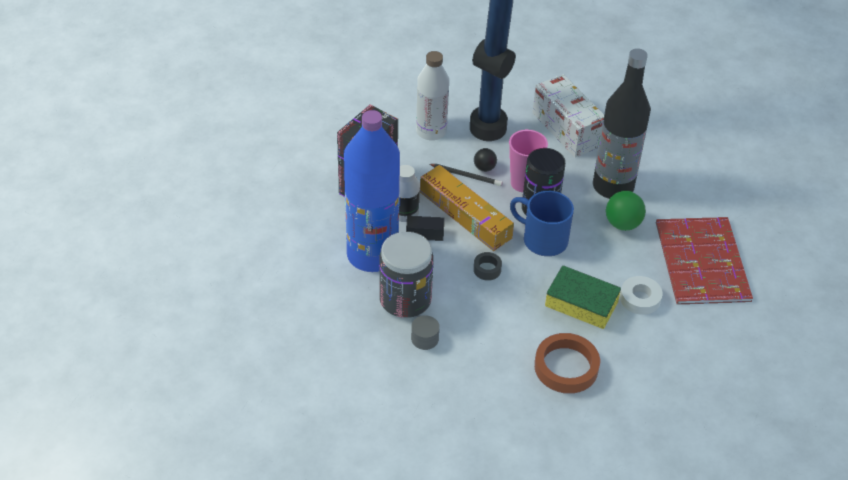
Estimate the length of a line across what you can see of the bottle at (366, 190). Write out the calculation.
Physical size ≈ 8.6 cm
Edge pixels: (345, 190), (399, 190)
Size in pixels = 399 - 345 = 54 px
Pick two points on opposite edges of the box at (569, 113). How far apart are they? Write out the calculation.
Physical size ≈ 9.0 cm
Edge pixels: (551, 132), (586, 97)
Size in pixels = √((586 - 551)² + (132 - 97)²) = 49 px
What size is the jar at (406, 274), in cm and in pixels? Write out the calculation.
Physical size ≈ 14.1 cm
Edge pixels: (404, 317), (408, 232)
Size in pixels = √((408 - 404)² + (317 - 232)²) = 85 px
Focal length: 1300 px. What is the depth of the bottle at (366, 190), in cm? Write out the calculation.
Depth = focal length · physical size / size in pixels = 1300 · 8.6 / 54 = 207.0 cm
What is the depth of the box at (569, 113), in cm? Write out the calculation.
Depth = focal length · physical size / size in pixels = 1300 · 9.0 / 49 = 238.8 cm
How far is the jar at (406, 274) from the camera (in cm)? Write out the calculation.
Depth = focal length · physical size / size in pixels = 1300 · 14.1 / 85 = 215.6 cm
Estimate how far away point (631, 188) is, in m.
2.309
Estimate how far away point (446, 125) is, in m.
2.403
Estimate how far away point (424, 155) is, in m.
2.377
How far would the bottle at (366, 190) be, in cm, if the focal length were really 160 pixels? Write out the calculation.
Depth = focal length · physical size / size in pixels = 160 · 8.6 / 54 = 25.5 cm
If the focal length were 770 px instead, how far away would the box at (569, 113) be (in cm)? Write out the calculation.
Depth = focal length · physical size / size in pixels = 770 · 9.0 / 49 = 141.4 cm
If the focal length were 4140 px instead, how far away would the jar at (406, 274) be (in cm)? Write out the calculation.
Depth = focal length · physical size / size in pixels = 4140 · 14.1 / 85 = 686.8 cm
